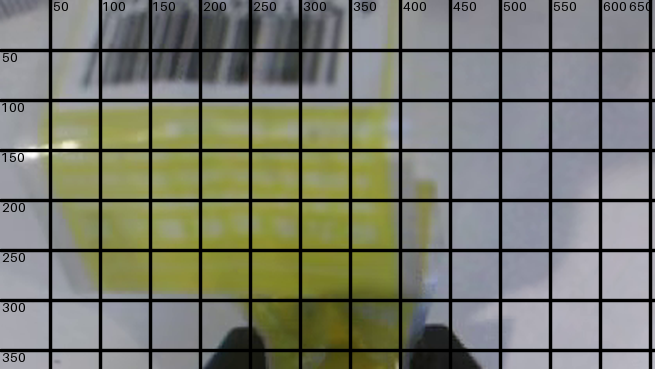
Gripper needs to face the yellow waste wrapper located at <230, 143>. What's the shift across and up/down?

1.0 centimeters to the left and 4.6 centimeters up should do it.

